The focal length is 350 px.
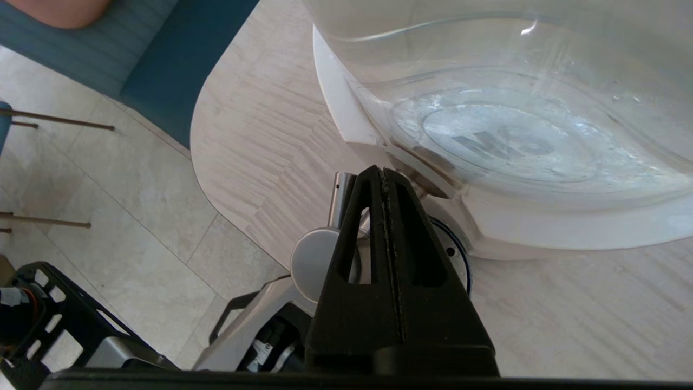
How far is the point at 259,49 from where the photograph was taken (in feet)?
1.538

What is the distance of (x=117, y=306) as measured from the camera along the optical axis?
4.638 feet

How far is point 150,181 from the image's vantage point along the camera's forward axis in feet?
4.854

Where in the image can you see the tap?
(338, 199)

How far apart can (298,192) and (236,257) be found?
0.966 metres

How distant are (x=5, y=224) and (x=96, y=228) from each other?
64.2cm

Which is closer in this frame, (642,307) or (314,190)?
(642,307)

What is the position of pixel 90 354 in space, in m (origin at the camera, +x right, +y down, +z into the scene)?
(-0.368, 0.227, 0.490)

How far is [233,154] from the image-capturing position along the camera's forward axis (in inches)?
17.73

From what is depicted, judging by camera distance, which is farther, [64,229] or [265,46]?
[64,229]

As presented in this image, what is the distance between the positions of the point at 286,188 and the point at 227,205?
0.084 meters

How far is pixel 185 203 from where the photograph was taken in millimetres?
1403

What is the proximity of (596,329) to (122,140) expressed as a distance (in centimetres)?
182.0

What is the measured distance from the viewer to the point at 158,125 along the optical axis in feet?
2.935

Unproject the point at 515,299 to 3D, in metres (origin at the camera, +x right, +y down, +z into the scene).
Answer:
(0.159, 0.099, 0.328)

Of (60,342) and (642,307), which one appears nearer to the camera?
(642,307)

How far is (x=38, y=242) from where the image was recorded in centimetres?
163.3

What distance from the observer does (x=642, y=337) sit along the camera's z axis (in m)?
0.294
